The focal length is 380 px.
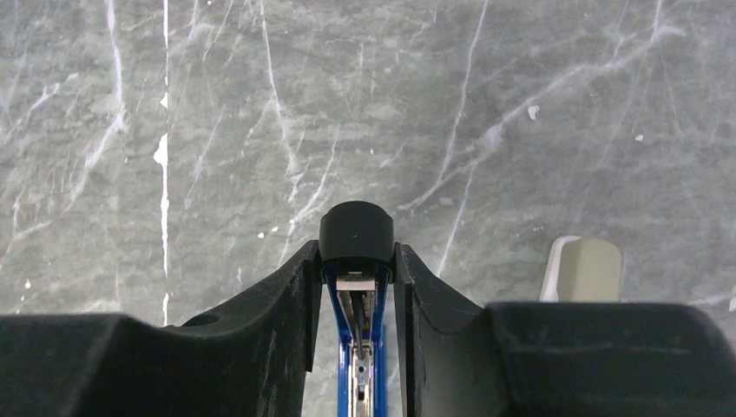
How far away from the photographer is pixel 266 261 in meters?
0.266

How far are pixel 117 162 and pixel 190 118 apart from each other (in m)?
0.061

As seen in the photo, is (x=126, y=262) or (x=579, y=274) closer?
(x=579, y=274)

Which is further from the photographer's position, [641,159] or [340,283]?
[641,159]

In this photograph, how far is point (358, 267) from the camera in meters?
0.136

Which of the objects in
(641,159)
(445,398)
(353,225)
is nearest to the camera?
(445,398)

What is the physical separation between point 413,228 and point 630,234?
0.500 ft

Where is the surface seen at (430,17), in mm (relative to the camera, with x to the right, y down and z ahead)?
(39, -132, 262)

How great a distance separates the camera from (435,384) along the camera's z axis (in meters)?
0.066

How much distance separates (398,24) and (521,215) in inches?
6.22

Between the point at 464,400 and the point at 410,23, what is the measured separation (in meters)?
0.259

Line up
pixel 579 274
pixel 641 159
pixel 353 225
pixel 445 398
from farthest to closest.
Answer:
pixel 641 159 → pixel 579 274 → pixel 353 225 → pixel 445 398

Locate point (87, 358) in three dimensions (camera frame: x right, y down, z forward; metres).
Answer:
(-0.026, 0.014, 0.033)

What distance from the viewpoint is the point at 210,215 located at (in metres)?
0.266

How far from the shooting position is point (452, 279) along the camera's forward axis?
26.4 centimetres

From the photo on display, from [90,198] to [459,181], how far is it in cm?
26.4

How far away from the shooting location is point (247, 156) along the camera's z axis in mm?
265

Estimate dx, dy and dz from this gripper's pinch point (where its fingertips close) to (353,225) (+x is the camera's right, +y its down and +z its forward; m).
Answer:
(-0.002, -0.012, -0.015)

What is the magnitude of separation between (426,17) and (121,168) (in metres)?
0.241

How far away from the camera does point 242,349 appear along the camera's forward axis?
0.203ft

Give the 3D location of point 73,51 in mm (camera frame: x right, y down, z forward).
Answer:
(-215, -111, 266)

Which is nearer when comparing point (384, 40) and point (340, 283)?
point (340, 283)

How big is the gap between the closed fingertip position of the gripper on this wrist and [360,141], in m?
0.132

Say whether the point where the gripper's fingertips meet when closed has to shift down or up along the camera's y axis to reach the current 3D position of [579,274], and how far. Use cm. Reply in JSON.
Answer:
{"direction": "down", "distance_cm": 2.2}

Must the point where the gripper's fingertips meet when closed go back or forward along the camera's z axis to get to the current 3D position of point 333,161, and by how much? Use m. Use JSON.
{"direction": "forward", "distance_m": 0.115}

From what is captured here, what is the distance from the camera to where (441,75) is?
262 millimetres

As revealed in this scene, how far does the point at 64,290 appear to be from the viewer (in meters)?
0.269
